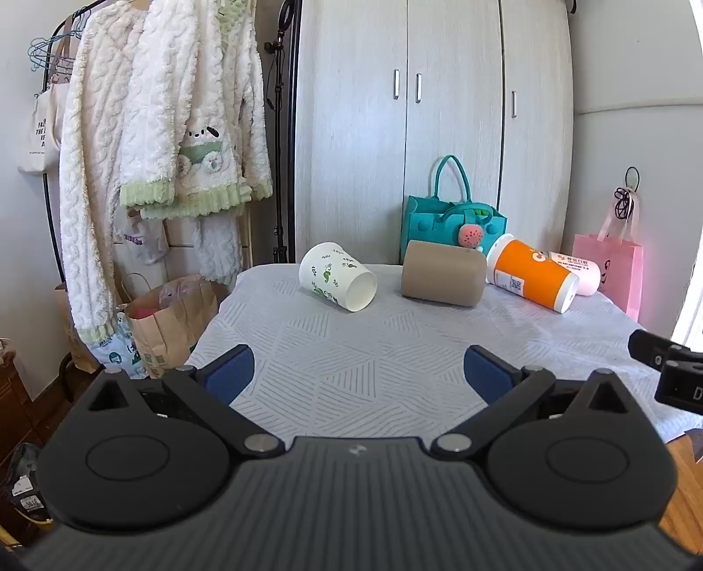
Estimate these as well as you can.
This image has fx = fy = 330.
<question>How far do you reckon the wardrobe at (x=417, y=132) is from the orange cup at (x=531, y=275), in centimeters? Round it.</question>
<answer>Close to 70cm.</answer>
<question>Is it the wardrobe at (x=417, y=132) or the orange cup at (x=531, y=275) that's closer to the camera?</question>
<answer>The orange cup, I think.</answer>
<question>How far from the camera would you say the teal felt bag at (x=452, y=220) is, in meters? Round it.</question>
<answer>It's about 0.85m away.</answer>
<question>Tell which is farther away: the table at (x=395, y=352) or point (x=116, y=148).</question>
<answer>Point (x=116, y=148).</answer>
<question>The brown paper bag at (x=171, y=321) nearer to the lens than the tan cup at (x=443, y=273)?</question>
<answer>Nope</answer>
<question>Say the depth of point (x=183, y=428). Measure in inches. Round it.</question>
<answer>2in.</answer>
